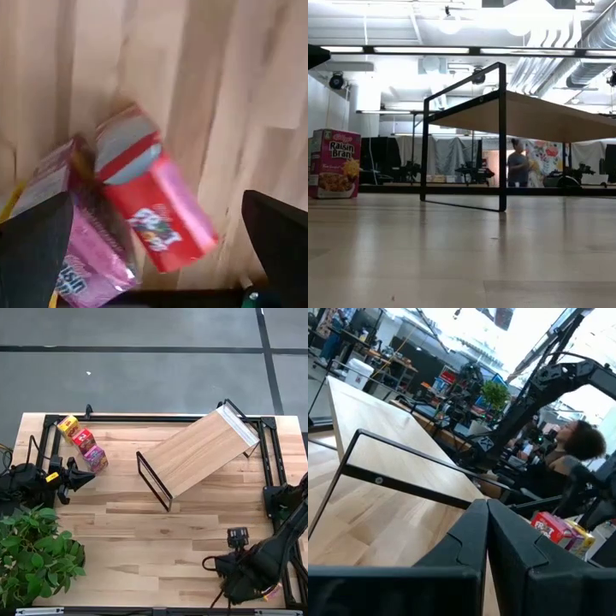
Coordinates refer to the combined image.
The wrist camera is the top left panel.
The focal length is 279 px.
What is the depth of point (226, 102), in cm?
25.9
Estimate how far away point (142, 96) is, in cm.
24.8
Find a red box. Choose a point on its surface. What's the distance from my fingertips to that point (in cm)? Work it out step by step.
Where the fingertips would meet: at (162, 200), depth ≈ 10.9 cm
Red box: at (151, 201), depth ≈ 13.8 cm
Ahead = object depth − fingertip depth = 13.8 − 10.9 = 2.9 cm
Right of the fingertips ≈ -0.3 cm
Down from the fingertips ≈ 0.5 cm
Total distance = √(ahead² + right² + down²) = √(2.9² + (-0.3)² + 0.5²) = 3.0 cm
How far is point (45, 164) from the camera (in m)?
0.210
